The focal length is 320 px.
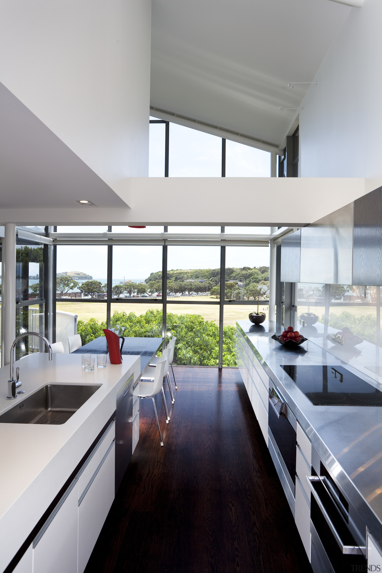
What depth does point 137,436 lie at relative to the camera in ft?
9.59

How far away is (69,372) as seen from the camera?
2422 mm

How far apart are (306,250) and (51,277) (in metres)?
4.70

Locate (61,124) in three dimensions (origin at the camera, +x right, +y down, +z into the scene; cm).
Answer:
(-63, -79, 154)

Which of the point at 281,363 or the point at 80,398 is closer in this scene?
the point at 80,398

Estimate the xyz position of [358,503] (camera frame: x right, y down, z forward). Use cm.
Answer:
(58, 75, 110)

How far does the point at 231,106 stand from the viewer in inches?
191

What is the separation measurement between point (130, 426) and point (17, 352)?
312 centimetres

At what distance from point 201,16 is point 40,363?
3.85 m

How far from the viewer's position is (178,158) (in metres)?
5.82

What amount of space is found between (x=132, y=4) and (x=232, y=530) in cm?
425

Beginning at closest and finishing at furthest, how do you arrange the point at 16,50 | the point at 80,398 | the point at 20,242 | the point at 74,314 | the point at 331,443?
the point at 16,50, the point at 331,443, the point at 80,398, the point at 20,242, the point at 74,314

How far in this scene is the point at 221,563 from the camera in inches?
72.9

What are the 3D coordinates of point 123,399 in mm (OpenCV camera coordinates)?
(-510, 848, 2381)

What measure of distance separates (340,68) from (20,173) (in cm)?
303

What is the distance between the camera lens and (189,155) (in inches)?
229

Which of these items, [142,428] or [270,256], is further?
[270,256]

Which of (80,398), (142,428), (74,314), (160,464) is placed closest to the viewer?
(80,398)

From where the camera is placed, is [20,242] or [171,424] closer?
[171,424]

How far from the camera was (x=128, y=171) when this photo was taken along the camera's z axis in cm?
299

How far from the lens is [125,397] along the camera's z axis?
96.5 inches

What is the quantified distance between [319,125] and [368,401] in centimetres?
304

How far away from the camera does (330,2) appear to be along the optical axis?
2824 millimetres
